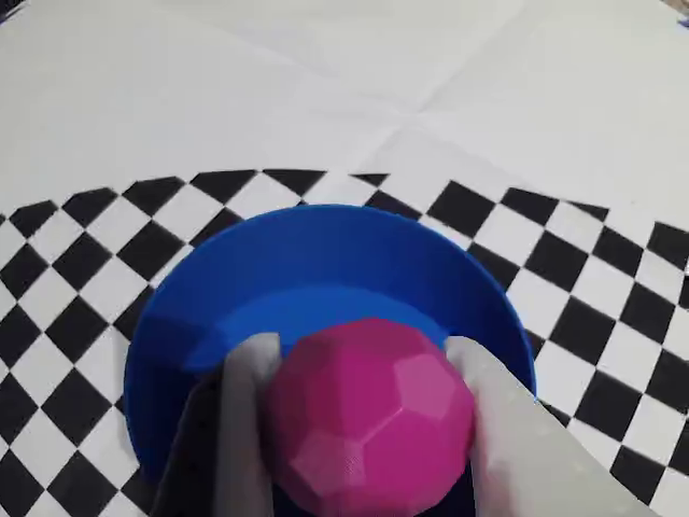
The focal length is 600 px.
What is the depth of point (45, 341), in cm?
16.8
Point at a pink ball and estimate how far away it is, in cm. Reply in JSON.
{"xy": [369, 417], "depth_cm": 8.0}
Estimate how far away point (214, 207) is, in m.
0.205
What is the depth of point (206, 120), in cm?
23.1
